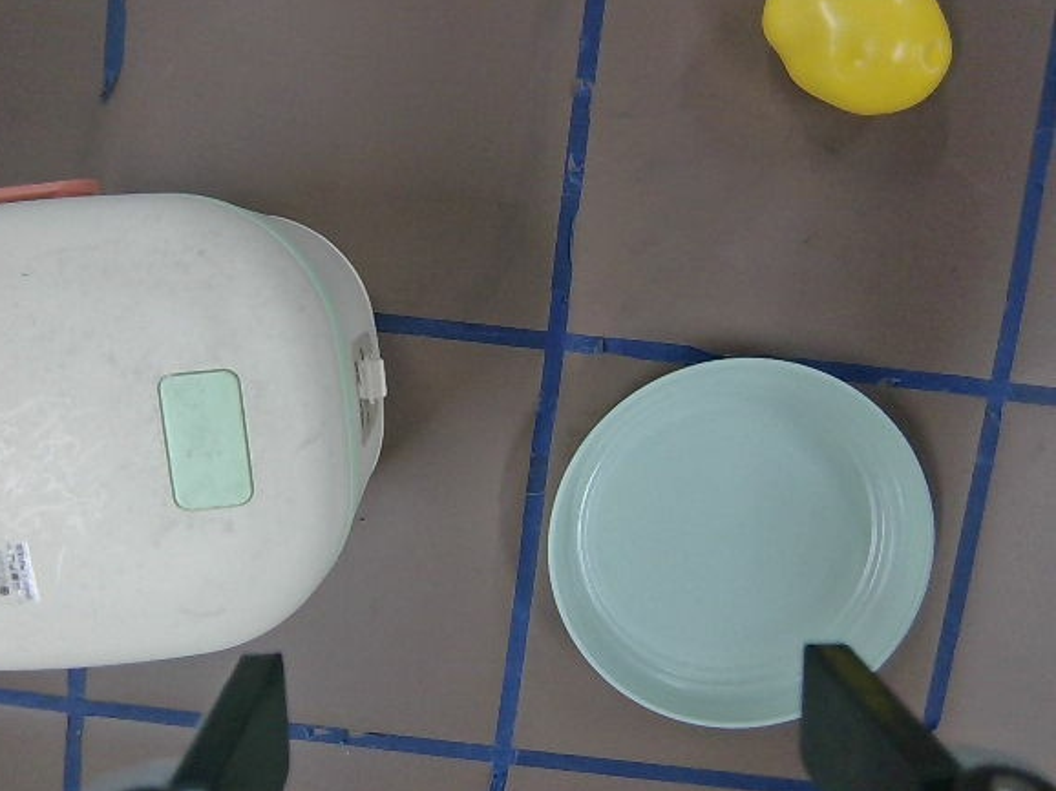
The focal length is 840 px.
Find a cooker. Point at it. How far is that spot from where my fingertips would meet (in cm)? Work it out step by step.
Where the fingertips would meet: pixel (539, 671), depth ~ 16.0 cm
Cooker: pixel (106, 432), depth ~ 26.9 cm
Forward = object depth - fingertip depth = 26.9 - 16.0 = 10.9 cm
Right of the fingertips ~ -13.0 cm
Down from the fingertips ~ -3.5 cm
Straight-line distance = sqrt(forward**2 + right**2 + down**2) = sqrt(10.9**2 + (-13.0)**2 + (-3.5)**2) = 17.3 cm
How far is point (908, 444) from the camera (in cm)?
43.7
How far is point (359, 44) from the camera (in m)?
0.436
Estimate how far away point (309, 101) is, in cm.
44.0
